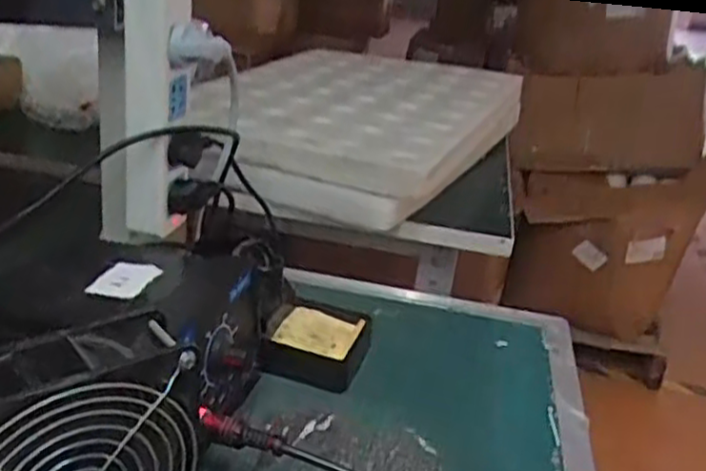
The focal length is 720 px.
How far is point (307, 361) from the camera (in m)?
0.507
